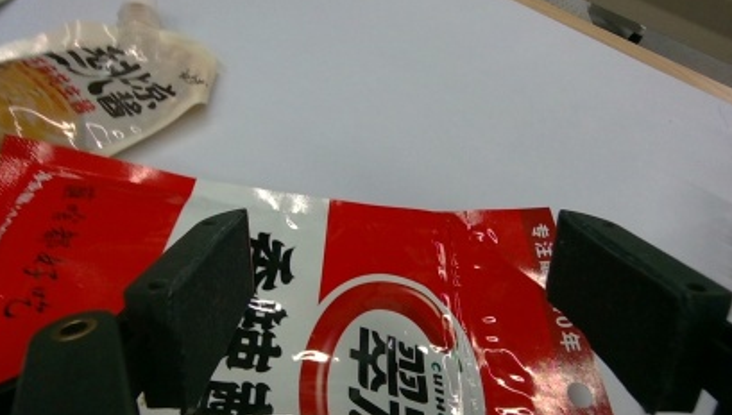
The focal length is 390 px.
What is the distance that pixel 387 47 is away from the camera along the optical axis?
0.266 metres

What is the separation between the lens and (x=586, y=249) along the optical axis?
0.087 meters

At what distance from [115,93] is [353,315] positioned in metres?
0.151

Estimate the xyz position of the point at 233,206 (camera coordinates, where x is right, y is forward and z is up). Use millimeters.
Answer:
(-55, 163, 0)

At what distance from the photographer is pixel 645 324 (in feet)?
0.234

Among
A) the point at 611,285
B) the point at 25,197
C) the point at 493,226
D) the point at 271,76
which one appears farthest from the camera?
the point at 271,76

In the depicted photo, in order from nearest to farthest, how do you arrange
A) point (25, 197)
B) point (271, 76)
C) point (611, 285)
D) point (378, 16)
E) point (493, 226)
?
point (611, 285) → point (25, 197) → point (493, 226) → point (271, 76) → point (378, 16)

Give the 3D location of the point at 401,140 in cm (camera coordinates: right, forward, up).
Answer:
(1.9, 21.2, 3.7)

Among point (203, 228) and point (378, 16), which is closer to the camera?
point (203, 228)

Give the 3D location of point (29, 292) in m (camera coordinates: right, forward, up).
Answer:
(-0.096, 0.110, -0.024)

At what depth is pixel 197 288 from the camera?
2.77 inches

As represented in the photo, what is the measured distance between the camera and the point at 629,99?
0.927 ft

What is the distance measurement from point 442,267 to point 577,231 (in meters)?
0.079

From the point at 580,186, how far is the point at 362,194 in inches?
4.94

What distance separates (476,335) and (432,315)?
1.8 centimetres

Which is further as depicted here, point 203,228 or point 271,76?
point 271,76

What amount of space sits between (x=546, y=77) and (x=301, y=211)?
21.7cm

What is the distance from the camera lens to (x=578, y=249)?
0.089 m

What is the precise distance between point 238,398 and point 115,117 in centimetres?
13.5

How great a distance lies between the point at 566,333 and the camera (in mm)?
147

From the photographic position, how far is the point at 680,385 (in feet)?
0.222

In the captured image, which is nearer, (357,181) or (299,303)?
(299,303)

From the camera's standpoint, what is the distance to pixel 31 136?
15.3 centimetres
